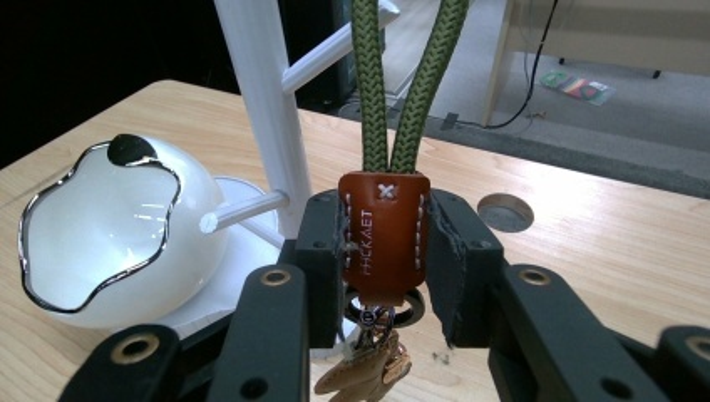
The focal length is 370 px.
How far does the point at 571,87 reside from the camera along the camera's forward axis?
176.9cm

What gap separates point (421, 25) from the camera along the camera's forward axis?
230.4 cm

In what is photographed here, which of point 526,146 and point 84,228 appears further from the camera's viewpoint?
point 526,146

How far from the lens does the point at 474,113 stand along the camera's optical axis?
1667 millimetres

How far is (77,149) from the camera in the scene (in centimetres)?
45.5

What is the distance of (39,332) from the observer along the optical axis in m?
0.28

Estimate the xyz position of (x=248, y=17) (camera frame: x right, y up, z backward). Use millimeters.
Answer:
(-33, 57, -114)

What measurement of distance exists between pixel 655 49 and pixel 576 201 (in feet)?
3.87

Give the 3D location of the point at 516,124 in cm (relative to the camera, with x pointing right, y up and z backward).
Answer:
(70.9, 33.1, -158.5)

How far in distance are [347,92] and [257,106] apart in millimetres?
1611

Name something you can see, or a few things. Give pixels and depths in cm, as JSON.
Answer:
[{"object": "white bowl", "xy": [118, 240], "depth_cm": 29.9}]

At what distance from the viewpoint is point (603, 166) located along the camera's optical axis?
1370 millimetres

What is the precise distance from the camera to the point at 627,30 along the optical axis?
112.2 cm

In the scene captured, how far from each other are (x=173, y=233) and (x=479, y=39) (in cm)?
241.6

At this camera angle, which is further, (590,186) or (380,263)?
(590,186)

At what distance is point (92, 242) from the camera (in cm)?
28.8

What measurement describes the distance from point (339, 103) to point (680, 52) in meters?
1.19

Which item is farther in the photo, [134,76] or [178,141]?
[134,76]
